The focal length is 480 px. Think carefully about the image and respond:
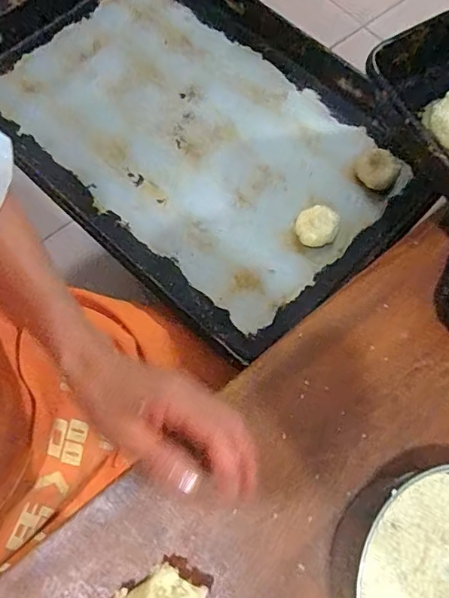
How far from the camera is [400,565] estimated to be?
323mm

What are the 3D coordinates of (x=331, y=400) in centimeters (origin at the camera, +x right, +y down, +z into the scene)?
(8.2, 7.7, 36.5)

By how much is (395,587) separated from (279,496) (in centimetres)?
9.3

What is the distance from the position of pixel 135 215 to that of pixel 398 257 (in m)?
0.337

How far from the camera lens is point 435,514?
334 millimetres

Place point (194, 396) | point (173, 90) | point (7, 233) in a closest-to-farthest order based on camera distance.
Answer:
1. point (194, 396)
2. point (7, 233)
3. point (173, 90)

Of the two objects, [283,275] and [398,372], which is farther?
[283,275]

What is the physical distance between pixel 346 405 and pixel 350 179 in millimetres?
368

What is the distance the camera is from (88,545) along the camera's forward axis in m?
0.329

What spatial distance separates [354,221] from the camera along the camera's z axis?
0.600 meters

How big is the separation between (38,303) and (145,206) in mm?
314

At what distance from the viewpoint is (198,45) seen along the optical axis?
71.7 cm

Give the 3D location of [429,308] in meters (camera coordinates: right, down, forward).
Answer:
(0.167, 0.008, 0.389)

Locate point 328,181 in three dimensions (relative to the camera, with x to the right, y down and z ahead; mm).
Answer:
(138, -155, 631)

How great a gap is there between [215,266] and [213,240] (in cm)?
3.7

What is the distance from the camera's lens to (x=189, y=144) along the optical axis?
25.62 inches

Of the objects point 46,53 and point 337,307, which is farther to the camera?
point 46,53

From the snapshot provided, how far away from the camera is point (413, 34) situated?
1.264ft

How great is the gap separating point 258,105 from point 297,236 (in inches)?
8.59

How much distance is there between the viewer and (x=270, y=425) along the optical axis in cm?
36.0

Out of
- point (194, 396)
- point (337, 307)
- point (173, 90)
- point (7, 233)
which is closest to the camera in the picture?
point (194, 396)

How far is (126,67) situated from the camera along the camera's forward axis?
69.9 cm
